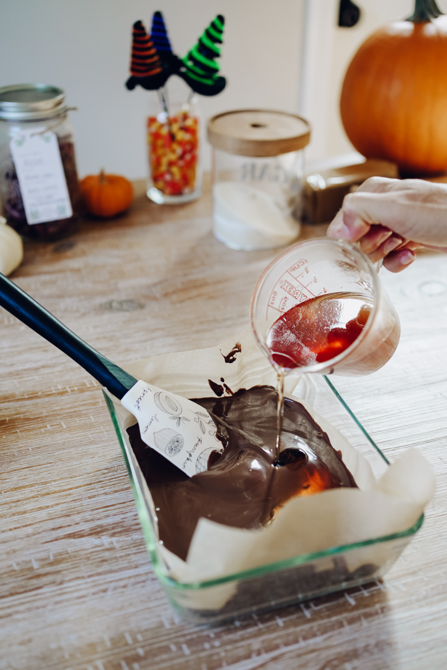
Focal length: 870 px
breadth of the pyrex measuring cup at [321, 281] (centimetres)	10.2
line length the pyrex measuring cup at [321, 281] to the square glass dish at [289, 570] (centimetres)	22.9
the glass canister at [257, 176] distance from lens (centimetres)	91.9
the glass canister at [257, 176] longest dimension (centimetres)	15.0
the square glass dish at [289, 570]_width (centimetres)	17.0
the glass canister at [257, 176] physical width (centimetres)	9.5
